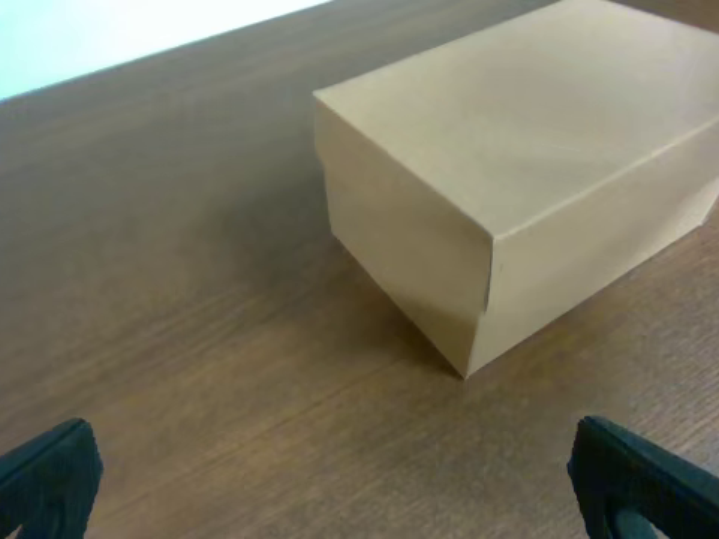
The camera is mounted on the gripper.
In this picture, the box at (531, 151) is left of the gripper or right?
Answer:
right
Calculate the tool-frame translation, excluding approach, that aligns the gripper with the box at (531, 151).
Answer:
right 0.080 m and up 0.028 m
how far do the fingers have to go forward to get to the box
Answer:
0.133 m
